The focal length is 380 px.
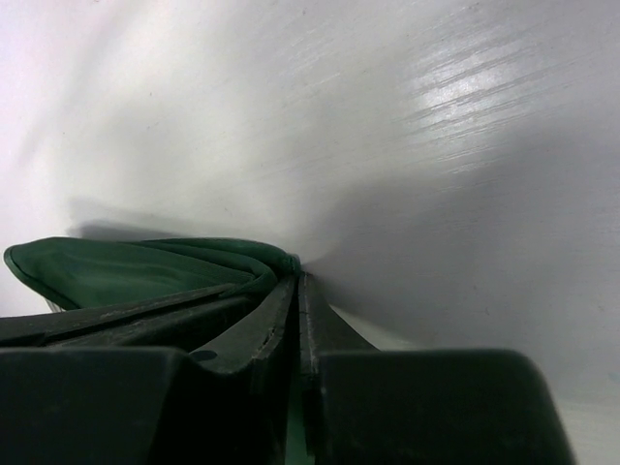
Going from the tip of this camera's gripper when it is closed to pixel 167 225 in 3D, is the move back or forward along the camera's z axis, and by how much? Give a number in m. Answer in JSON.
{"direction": "forward", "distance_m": 0.045}

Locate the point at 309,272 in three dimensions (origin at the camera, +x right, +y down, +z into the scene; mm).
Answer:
(-1, 14, 148)

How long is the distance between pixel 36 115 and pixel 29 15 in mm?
61

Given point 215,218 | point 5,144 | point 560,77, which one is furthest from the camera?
point 5,144

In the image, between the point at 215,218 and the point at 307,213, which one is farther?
the point at 215,218

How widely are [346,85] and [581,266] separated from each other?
0.257ft

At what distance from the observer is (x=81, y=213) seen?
25.0cm

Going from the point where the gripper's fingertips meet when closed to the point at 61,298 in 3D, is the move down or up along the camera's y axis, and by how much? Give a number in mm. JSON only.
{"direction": "down", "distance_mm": 24}

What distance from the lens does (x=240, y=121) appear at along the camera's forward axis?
5.49 inches

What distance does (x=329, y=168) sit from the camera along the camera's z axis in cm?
12.5

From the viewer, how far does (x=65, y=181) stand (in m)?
0.24

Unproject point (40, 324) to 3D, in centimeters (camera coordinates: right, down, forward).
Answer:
(-8.1, 2.6, 11.3)

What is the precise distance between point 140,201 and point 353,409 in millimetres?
196

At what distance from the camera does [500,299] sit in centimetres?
10.8

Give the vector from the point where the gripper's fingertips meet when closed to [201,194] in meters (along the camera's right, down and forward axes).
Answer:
(-0.044, -0.037, 0.020)

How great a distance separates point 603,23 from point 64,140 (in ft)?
0.83

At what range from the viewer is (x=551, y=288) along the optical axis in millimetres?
99

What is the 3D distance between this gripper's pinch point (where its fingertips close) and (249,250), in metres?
0.03

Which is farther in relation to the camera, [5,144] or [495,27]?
[5,144]

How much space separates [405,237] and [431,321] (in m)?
0.03

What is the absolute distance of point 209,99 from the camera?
144mm

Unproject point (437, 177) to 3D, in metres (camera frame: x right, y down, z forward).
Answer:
(0.035, -0.016, 0.106)

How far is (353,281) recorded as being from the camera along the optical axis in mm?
137

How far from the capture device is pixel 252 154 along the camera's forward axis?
0.467ft

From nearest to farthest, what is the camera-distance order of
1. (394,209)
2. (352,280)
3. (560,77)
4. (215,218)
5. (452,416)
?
(452,416)
(560,77)
(394,209)
(352,280)
(215,218)

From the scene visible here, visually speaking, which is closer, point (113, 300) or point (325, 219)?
point (325, 219)

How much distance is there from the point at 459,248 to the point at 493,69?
0.156 feet
